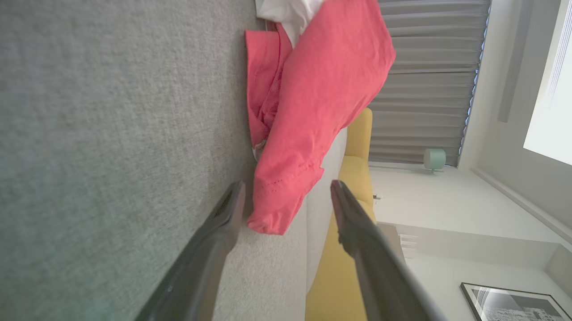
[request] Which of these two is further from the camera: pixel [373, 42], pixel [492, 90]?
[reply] Pixel [492, 90], I'd say.
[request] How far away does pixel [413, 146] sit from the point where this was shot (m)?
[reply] About 3.42 m.
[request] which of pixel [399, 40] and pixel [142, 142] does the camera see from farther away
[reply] Pixel [399, 40] is the farther one.
